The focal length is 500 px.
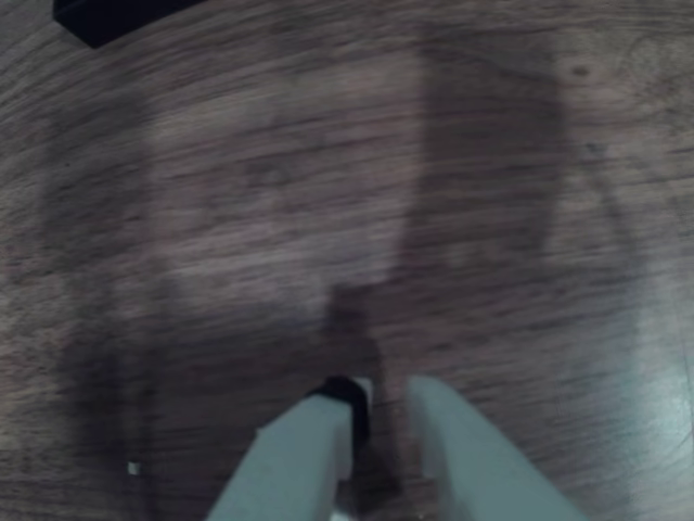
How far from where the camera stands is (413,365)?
5.0 cm

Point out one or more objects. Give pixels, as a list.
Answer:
- black box (108, 16)

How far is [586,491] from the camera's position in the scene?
45 millimetres
